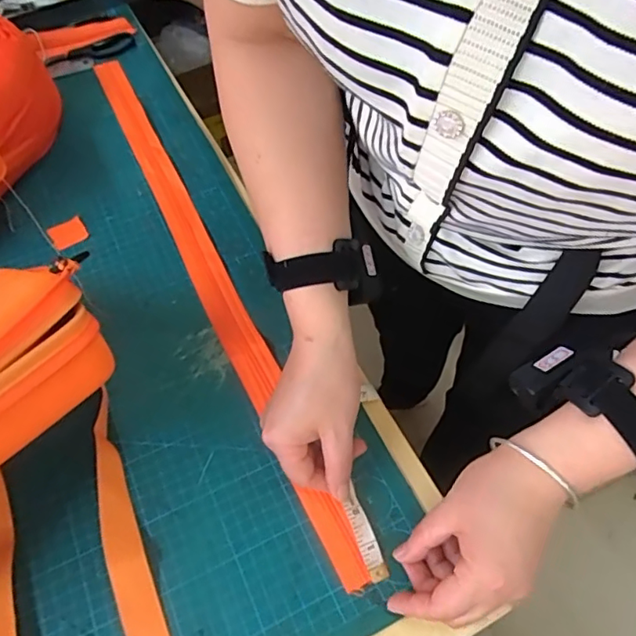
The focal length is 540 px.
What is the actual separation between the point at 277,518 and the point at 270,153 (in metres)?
0.258

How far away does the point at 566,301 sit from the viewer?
392mm

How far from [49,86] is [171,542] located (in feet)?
1.756

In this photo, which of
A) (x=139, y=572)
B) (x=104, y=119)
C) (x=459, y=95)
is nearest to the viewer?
(x=459, y=95)

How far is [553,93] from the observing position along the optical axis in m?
0.204

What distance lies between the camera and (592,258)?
1.211 feet

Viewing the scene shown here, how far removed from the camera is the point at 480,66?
20.9 cm

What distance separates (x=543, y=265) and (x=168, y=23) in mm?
1414

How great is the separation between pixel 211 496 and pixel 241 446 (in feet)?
0.143

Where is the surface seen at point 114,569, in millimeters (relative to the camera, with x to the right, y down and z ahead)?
(-140, 173, 373)

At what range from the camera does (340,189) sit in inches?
15.06

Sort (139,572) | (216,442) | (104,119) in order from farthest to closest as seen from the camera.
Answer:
(104,119) → (216,442) → (139,572)

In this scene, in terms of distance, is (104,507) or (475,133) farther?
(104,507)

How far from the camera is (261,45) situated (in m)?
0.345

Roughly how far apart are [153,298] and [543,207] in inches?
14.45

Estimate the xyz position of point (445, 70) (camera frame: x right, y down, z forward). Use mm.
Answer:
(51, -98, 216)

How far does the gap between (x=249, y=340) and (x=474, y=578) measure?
25.6 cm

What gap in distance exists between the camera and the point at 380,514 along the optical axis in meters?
0.397

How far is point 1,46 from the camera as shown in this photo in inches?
22.35

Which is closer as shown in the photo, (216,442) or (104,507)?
(104,507)

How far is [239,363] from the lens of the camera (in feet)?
1.514

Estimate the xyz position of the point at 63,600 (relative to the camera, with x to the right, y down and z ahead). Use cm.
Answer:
(-17.3, 19.3, 37.1)

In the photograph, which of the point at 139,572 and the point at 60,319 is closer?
the point at 60,319
